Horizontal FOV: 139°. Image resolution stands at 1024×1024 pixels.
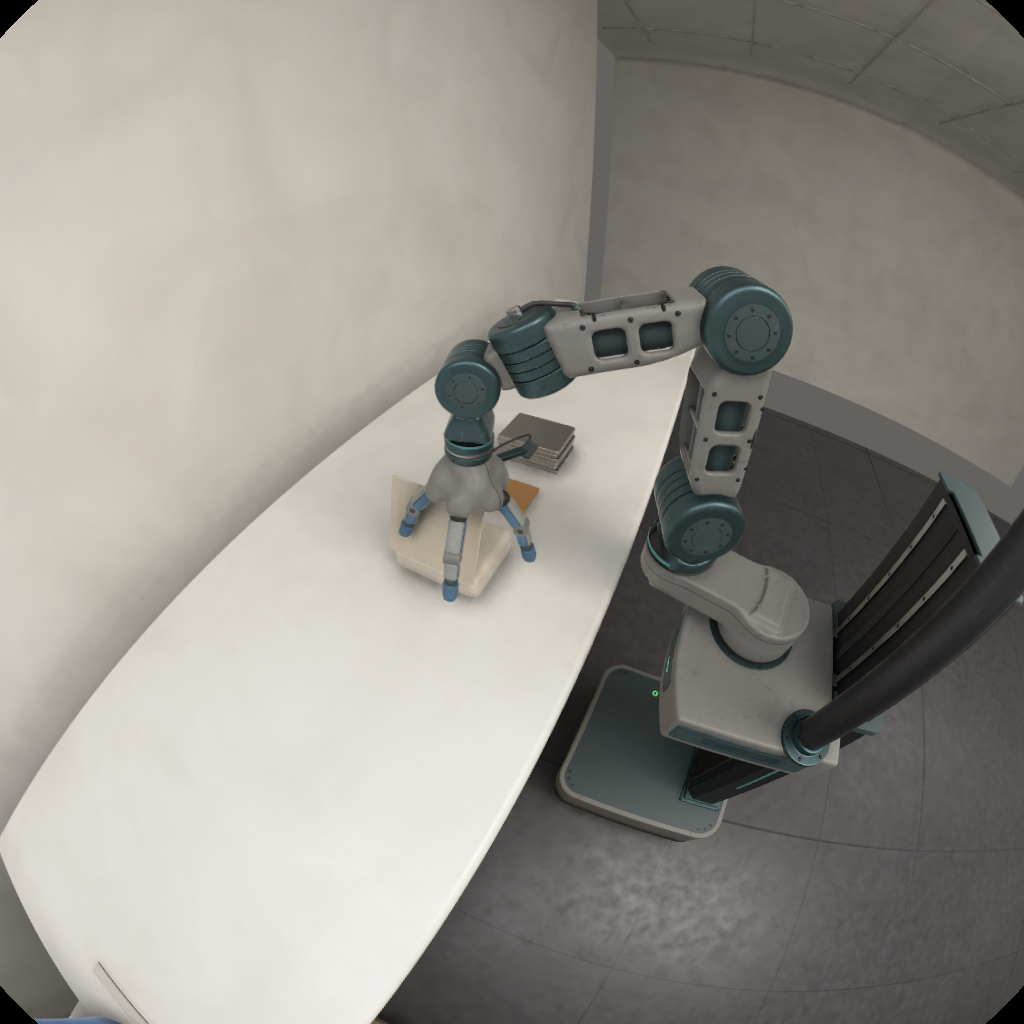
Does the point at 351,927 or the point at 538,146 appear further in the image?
the point at 538,146

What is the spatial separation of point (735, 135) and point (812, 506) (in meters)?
3.345

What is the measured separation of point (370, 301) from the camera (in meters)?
1.025

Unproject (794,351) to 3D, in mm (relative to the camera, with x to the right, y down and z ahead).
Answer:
(2867, -1629, 3384)

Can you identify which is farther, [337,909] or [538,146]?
[538,146]

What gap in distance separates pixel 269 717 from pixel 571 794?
2.729ft

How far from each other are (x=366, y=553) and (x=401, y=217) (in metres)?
0.958

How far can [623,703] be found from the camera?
45.11 inches

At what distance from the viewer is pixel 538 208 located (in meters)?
1.635

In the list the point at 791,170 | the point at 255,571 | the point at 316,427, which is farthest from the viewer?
the point at 791,170

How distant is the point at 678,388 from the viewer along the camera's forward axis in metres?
1.203

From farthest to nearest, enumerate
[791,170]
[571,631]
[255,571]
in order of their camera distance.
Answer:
[791,170] > [255,571] > [571,631]

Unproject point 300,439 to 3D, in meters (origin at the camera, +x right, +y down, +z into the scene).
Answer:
(-0.548, -0.188, 0.986)

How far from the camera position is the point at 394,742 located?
1.601 feet

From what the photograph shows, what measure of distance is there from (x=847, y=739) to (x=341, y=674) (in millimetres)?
812

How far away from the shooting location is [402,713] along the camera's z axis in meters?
0.519

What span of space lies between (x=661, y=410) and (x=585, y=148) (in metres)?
1.989

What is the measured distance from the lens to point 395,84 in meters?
0.681

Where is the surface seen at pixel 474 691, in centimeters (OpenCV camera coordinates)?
(-5.2, 25.0, 54.8)

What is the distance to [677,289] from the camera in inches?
14.15

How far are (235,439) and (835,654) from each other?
1259mm

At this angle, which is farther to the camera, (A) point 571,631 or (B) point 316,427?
(B) point 316,427

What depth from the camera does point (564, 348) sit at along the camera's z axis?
1.231ft
